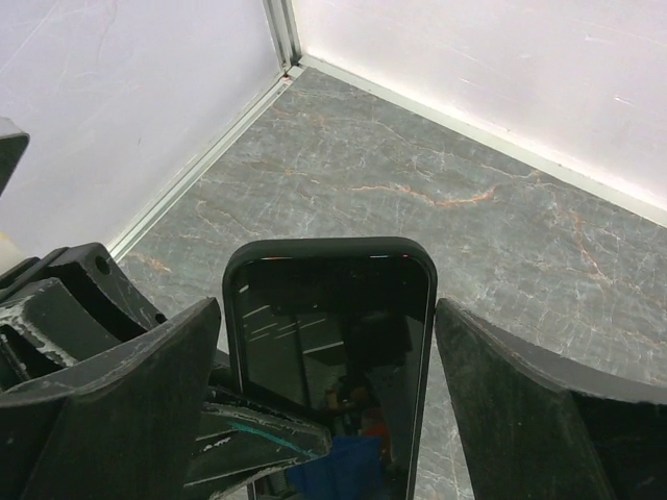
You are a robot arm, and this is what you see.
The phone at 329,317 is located 0.4 centimeters from the end effector's fingertips.
